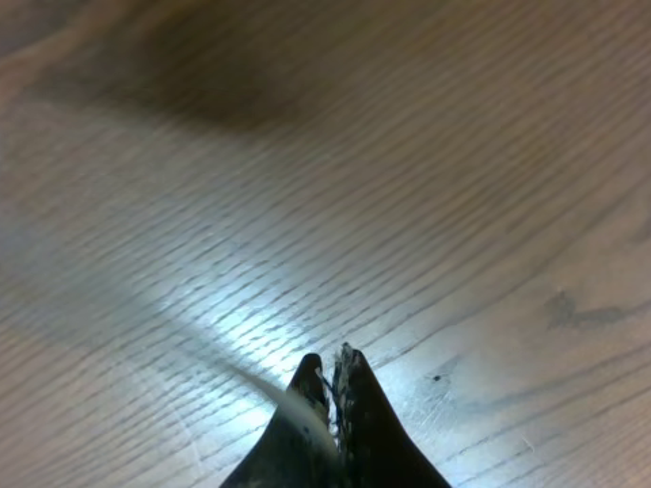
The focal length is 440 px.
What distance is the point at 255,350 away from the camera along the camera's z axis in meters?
0.192

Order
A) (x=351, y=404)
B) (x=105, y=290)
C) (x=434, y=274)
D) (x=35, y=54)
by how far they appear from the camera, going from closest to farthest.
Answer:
(x=351, y=404) < (x=35, y=54) < (x=105, y=290) < (x=434, y=274)

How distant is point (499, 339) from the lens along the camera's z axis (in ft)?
0.705

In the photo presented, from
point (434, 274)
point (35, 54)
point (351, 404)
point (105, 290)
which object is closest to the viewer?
point (351, 404)

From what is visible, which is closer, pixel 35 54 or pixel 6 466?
pixel 35 54

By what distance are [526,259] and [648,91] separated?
0.090m

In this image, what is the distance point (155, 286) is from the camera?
0.176 meters

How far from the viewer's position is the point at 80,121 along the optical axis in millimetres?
155

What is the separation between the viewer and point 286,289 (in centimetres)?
18.7

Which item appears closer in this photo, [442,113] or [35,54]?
[35,54]

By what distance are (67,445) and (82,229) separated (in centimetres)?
9.7

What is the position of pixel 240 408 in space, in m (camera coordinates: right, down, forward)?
(-0.038, 0.074, 0.198)

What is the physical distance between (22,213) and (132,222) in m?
0.038

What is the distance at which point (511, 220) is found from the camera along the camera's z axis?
198 mm

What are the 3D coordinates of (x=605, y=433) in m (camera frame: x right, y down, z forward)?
(0.157, 0.106, 0.246)

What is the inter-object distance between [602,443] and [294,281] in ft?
0.674

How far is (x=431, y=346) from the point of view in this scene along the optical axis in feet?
0.684

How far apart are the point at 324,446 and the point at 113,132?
0.140 metres

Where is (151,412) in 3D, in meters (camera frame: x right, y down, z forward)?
(-0.076, 0.074, 0.191)

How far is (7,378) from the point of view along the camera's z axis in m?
0.175

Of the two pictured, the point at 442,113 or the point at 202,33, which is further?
the point at 442,113

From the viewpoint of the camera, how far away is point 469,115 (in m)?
0.181
